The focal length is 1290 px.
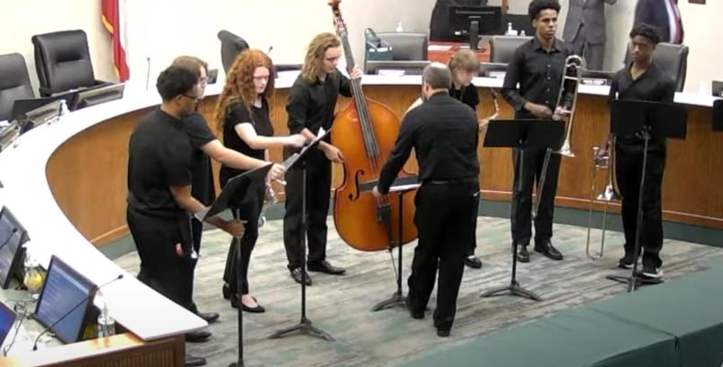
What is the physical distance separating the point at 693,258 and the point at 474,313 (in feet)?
6.54

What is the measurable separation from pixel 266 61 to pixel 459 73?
4.03ft

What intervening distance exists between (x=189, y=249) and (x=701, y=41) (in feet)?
24.7

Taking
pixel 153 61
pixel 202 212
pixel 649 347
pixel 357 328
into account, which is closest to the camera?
pixel 649 347

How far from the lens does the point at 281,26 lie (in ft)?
41.9

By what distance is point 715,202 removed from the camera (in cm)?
889

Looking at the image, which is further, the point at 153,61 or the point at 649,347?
the point at 153,61

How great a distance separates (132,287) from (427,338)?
2.62m

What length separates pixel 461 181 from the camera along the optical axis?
6.82 m

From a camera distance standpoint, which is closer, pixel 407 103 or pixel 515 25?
pixel 407 103

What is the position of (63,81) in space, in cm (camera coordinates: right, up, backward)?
(-244, 83, -1052)

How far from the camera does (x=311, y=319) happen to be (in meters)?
7.37

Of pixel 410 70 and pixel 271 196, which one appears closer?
pixel 271 196

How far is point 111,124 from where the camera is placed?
835 cm

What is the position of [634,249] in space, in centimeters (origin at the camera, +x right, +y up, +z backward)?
(172, -42, -824)

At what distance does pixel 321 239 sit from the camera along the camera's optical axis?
8.14m

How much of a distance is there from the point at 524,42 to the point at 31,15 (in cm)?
413

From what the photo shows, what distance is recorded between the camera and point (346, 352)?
690cm

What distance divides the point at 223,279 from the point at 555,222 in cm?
287

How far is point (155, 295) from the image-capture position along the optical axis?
478 centimetres

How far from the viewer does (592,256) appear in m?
8.74

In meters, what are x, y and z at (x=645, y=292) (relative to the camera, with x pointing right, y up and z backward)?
(1.19, -0.46, -5.48)

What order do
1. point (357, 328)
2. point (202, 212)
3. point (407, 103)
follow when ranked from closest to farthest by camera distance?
point (202, 212)
point (357, 328)
point (407, 103)
